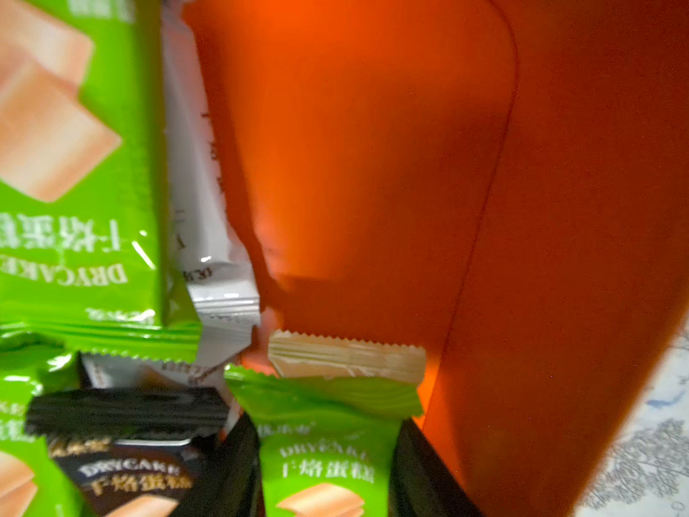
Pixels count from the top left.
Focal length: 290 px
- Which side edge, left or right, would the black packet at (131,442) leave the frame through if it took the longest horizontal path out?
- Right
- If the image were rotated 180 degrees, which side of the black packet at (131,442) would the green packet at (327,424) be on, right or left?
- Left
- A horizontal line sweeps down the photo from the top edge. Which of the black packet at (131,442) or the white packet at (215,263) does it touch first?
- The white packet
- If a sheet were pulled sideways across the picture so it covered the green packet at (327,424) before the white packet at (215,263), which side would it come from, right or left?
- Right
